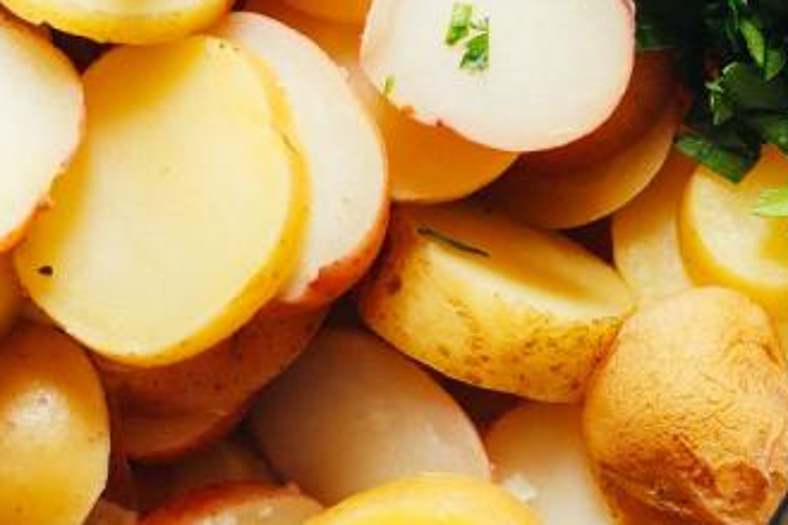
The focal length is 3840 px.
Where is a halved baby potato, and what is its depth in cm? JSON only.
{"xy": [168, 204], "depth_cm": 44.7}
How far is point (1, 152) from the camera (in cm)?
44.7
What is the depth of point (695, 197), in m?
0.466
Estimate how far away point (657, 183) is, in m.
0.475
